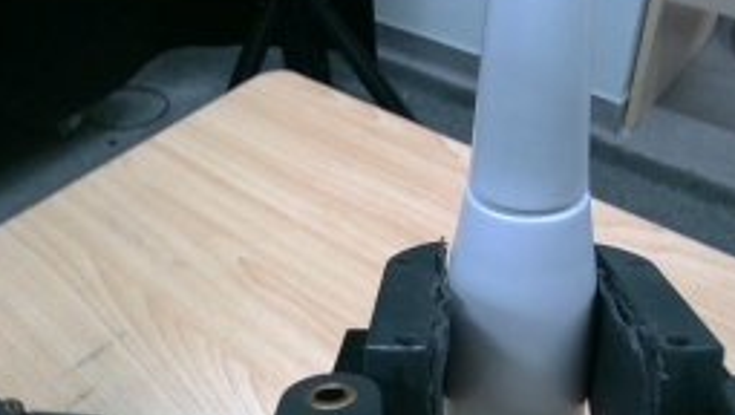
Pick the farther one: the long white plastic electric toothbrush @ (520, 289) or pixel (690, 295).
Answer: Pixel (690, 295).
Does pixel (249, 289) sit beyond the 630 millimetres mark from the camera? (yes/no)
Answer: No.
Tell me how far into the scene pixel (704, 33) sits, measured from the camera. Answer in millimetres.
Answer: 1608 millimetres.
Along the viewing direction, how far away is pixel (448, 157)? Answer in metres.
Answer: 0.471 metres.
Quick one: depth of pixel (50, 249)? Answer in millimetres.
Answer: 444 millimetres.
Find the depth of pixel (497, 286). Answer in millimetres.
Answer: 83 millimetres.
